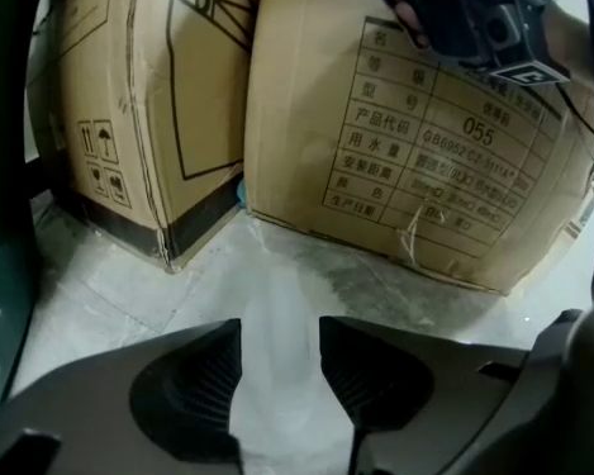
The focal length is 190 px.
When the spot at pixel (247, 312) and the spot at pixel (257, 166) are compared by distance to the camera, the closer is the spot at pixel (247, 312).
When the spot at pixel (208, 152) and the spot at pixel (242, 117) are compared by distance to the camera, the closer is the spot at pixel (208, 152).
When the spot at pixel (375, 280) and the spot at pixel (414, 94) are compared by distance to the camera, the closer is the spot at pixel (414, 94).
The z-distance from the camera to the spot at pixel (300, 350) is 6.9 inches.
